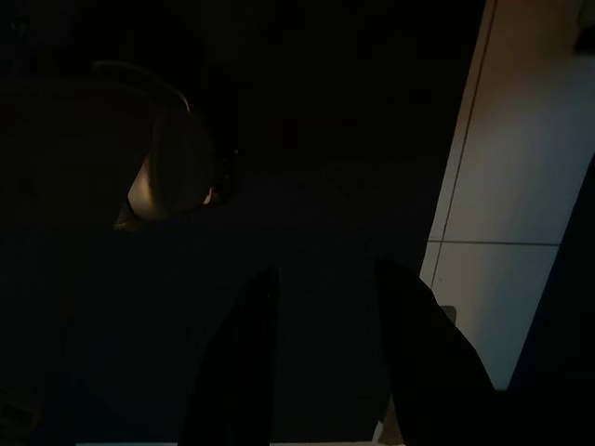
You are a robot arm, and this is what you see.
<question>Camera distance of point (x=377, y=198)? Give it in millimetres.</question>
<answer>Its depth is about 465 millimetres.</answer>
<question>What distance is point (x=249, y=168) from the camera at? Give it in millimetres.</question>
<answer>That's 442 millimetres.</answer>
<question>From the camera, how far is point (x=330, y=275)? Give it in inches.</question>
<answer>Close to 19.5 inches.</answer>
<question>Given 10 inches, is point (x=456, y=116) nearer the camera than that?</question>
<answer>no</answer>
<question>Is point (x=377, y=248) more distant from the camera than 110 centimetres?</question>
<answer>no</answer>
